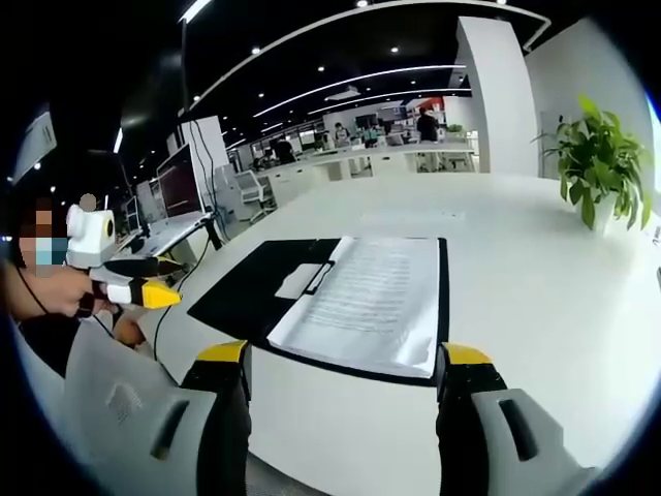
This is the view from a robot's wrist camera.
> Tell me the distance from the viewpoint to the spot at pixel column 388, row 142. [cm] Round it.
~327 cm
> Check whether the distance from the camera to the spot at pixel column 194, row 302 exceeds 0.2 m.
Yes
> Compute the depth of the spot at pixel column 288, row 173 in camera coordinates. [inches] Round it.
~107 in
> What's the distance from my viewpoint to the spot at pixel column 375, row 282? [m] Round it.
~0.34 m
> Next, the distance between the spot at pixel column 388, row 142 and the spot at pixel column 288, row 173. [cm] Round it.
~179 cm
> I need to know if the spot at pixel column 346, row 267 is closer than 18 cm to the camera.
No
